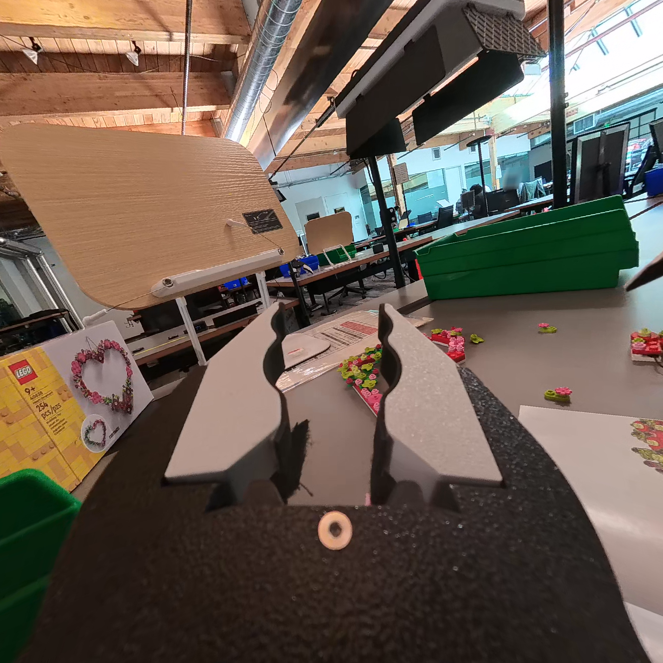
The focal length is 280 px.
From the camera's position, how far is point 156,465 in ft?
0.207

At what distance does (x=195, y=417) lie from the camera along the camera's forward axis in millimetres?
74

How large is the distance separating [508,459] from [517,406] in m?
0.194

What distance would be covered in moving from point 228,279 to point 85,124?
5687 millimetres

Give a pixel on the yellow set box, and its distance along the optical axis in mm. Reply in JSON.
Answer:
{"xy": [57, 394], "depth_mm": 296}

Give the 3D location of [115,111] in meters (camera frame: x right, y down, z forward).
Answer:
(-2.565, -2.614, 3.410)

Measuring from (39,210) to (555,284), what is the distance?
660 millimetres

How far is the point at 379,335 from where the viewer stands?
127mm

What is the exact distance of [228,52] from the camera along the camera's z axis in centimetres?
354.3

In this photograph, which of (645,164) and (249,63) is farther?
(249,63)

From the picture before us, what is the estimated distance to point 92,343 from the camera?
0.369m

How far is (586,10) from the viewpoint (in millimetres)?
4056

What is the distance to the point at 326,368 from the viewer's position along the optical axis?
0.393 metres

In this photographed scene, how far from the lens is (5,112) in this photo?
9.820ft

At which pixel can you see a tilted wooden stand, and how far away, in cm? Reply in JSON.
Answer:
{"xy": [140, 212], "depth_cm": 37.4}

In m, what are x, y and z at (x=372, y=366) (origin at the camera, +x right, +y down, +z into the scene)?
(0.048, 0.042, 0.324)

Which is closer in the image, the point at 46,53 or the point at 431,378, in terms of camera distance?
the point at 431,378

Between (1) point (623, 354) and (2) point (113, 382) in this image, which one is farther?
(2) point (113, 382)

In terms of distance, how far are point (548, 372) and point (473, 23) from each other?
45.0 cm
